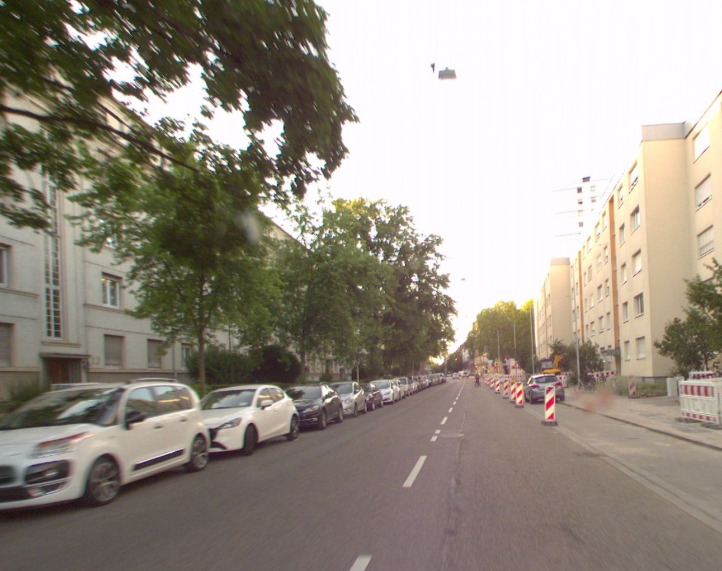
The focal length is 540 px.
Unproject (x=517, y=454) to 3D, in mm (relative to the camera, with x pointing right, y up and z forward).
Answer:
(3013, -3168, 9756)

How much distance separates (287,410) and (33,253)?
670 inches

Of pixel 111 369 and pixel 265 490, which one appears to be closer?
pixel 265 490

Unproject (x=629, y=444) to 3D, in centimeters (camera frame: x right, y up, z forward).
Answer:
(556, -318, 1010)

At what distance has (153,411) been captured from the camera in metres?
8.87

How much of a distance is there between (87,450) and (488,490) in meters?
5.10

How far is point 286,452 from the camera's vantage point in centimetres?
1155

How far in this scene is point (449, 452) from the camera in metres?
10.3

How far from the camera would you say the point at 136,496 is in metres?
7.83

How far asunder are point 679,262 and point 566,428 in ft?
70.9

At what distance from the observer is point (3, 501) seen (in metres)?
6.90

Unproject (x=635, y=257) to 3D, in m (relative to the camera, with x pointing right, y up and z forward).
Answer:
(18.45, 2.01, 34.31)

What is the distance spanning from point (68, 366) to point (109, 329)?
10.1 ft

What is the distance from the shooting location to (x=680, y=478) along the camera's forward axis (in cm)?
656

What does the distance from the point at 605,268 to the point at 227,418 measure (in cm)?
3975

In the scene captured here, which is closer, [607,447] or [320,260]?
[607,447]

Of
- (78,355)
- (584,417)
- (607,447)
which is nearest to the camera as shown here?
(607,447)

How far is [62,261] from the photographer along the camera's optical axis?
91.8 ft

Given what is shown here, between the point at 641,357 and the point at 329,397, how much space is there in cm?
2361

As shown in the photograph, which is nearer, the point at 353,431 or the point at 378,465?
the point at 378,465

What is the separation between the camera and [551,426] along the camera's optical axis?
48.0 ft

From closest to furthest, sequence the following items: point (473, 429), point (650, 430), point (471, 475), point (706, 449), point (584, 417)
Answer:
1. point (471, 475)
2. point (706, 449)
3. point (650, 430)
4. point (473, 429)
5. point (584, 417)

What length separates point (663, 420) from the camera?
43.4 ft
